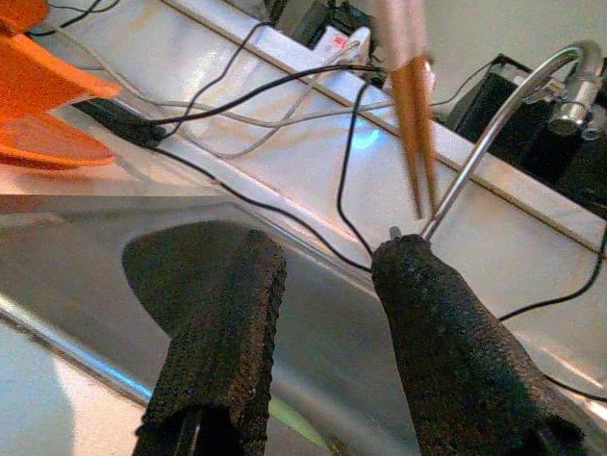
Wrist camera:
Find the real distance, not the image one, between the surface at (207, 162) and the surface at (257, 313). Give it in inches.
21.0 in
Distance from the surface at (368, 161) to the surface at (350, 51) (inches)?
6.2 in
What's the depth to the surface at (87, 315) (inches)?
5.1 in
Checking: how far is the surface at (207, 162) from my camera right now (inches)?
22.6 in
